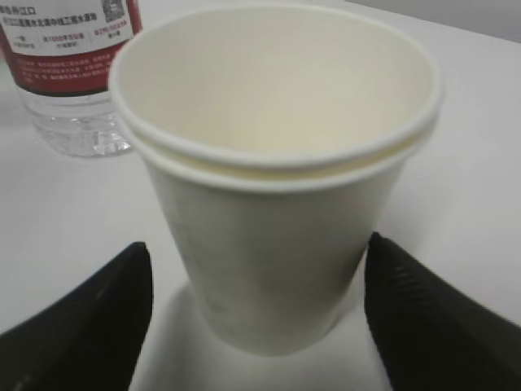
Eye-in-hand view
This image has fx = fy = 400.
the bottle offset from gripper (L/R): Left by 3.0 inches.
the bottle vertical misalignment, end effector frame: Up by 2.2 inches.
